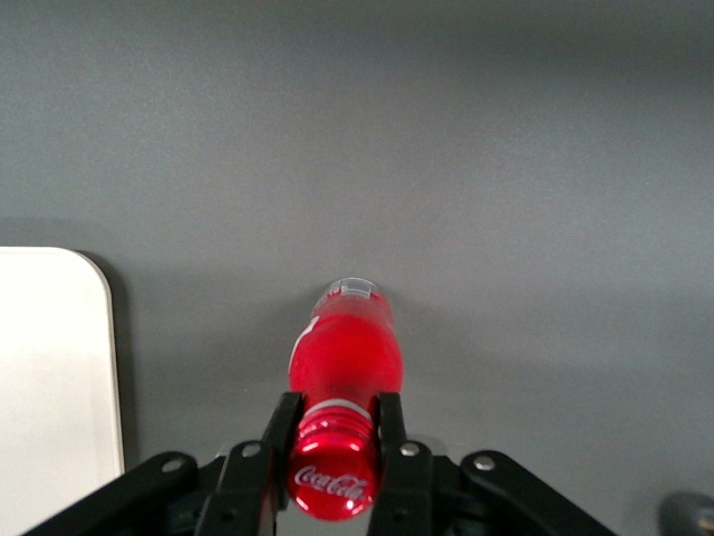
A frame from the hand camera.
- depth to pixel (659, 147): 280 millimeters
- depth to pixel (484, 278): 289 millimeters
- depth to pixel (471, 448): 304 millimeters
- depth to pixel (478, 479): 98 millimeters
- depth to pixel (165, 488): 96 millimeters
